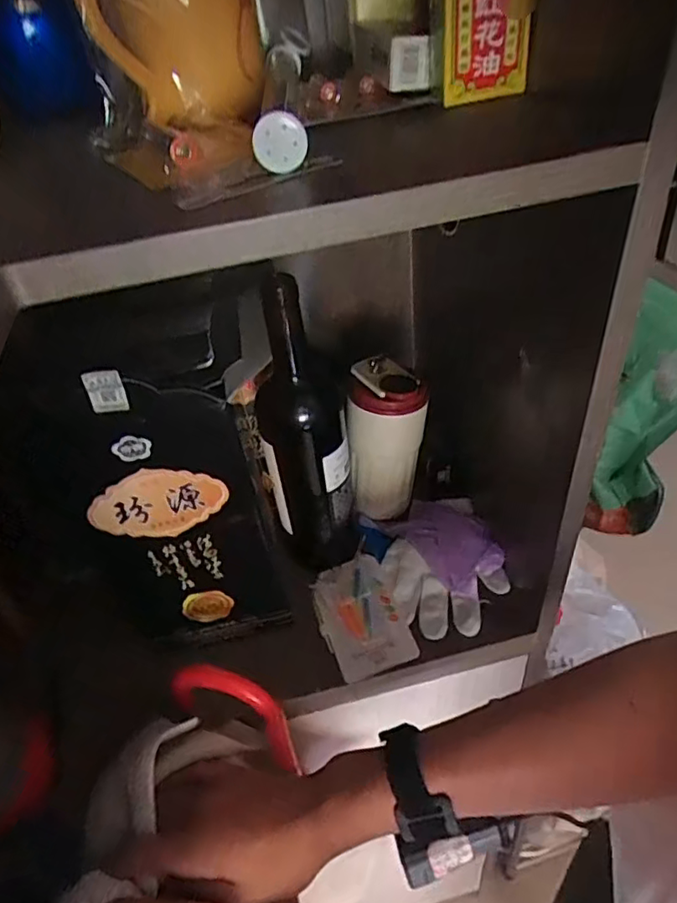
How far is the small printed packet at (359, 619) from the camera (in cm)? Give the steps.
Edge pixels: (336, 567), (386, 671)
True span ≈ 10.6 cm
Span in the image = √((386 - 336)² + (671 - 567)²) = 115 px
Focal length ≈ 590 px
Distance from the camera = focal length × true span / span in the image = 590 × 10.6 / 115 = 54.4 cm
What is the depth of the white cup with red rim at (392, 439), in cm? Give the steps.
Edge pixels: (387, 357), (387, 521)
True span ≈ 16.3 cm
Span in the image = 521 - 357 = 164 px
Distance from the camera = focal length × true span / span in the image = 590 × 16.3 / 164 = 58.6 cm
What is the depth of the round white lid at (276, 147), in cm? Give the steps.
Edge pixels: (280, 110), (280, 175)
True span ≈ 2.9 cm
Span in the image = 175 - 110 = 65 px
Distance from the camera = focal length × true span / span in the image = 590 × 2.9 / 65 = 26.3 cm
